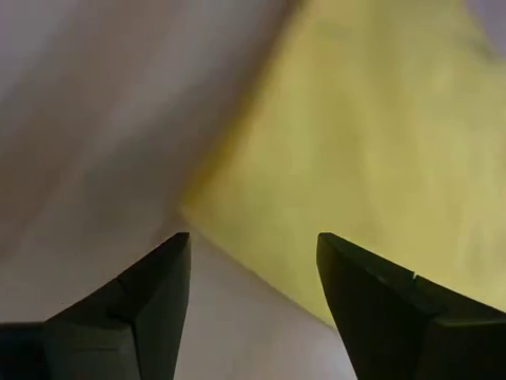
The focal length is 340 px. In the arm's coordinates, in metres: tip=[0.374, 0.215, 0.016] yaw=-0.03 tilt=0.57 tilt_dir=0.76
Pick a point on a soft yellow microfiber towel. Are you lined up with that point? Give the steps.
Soft yellow microfiber towel: pixel (392, 148)
Where the gripper would land: (229, 238)
Error right in the image ≈ 0.093 m
Error up in the image ≈ 0.042 m
Image right, in the arm's axes = (cos(yaw), sin(yaw)) = (cos(-0.03), sin(-0.03)) = (1.000, -0.030)
Image up, in the arm's axes = (-sin(yaw), cos(yaw)) = (0.030, 1.000)
Move = error right × image right + error up × image up = 0.093 × (1.000, -0.030) + 0.042 × (0.030, 1.000) = (0.094, 0.039) m
Target = tip + move = (0.374, 0.215) + (0.094, 0.039) = (0.468, 0.254) m
Length of the move = √(0.094² + 0.039²) = 0.102 m
Lined up (within 0.02 m)? 0.102 ≥ 0.02, so no
